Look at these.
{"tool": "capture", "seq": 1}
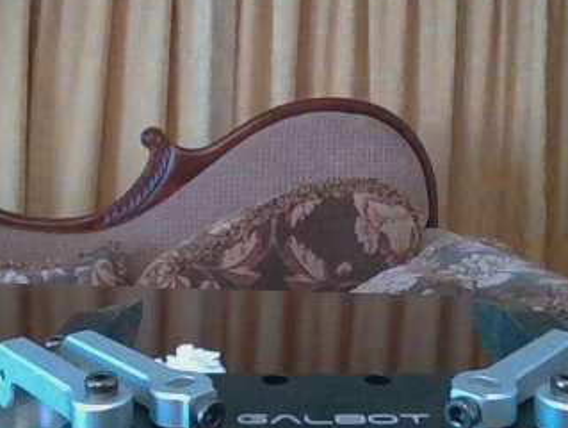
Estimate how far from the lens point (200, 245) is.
around 5.6 feet
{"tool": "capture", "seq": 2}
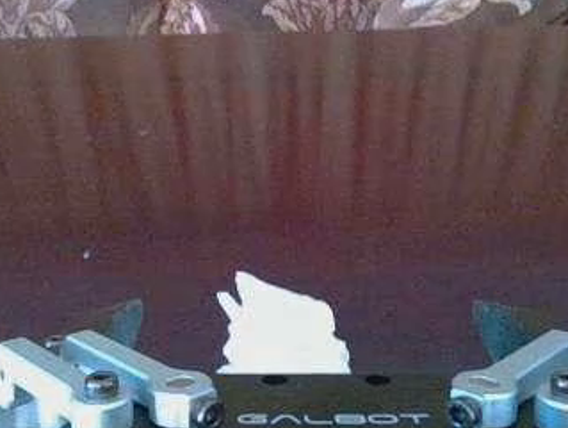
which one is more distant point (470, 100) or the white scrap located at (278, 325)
point (470, 100)
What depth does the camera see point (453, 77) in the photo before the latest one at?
around 8.3 feet
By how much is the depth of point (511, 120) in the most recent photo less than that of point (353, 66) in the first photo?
7.0 feet
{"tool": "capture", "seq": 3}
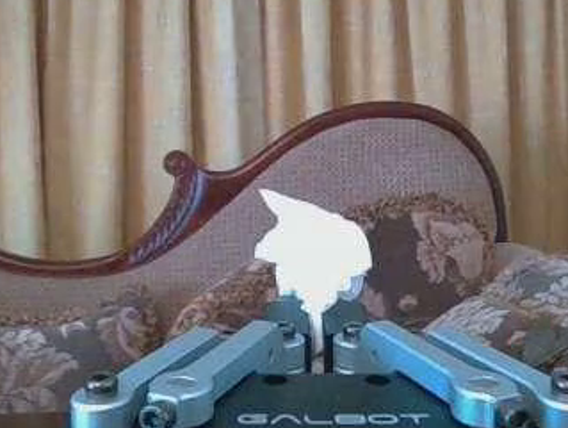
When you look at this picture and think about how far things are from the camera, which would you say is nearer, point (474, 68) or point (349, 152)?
point (349, 152)
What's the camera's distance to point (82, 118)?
around 7.2 feet
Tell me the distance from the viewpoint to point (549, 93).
around 7.6 feet
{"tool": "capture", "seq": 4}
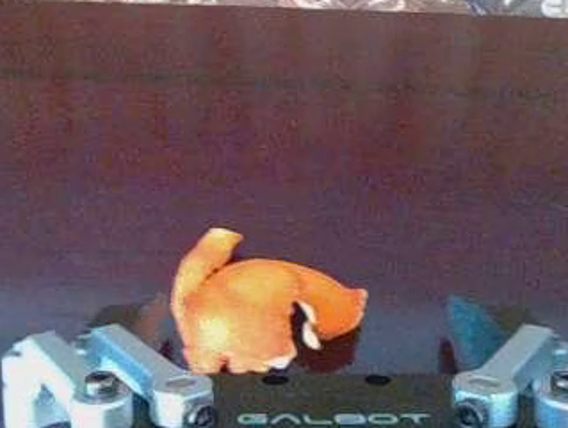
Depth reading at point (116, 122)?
around 1.0 feet
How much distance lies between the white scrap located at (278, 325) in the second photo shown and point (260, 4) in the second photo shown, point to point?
around 3.7 feet
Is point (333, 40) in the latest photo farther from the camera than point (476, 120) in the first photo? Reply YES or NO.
NO
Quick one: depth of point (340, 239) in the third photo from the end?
around 1.0 feet
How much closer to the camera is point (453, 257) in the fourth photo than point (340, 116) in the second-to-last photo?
4.8 feet
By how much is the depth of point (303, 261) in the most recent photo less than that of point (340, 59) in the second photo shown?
0.6 feet
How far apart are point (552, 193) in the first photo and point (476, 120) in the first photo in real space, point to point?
around 1.3 feet
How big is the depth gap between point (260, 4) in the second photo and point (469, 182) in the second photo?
around 3.2 feet
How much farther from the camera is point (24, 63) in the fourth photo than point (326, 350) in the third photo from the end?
0.3 feet
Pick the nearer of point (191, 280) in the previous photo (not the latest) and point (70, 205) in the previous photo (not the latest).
point (191, 280) in the previous photo (not the latest)
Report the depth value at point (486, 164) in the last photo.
around 0.9 feet
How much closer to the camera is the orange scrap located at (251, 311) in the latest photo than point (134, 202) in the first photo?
5.6 feet
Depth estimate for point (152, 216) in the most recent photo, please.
around 0.9 feet
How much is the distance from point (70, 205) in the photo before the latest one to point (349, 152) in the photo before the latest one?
around 3.3 feet
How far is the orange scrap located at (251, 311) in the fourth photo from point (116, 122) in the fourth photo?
around 0.4 feet
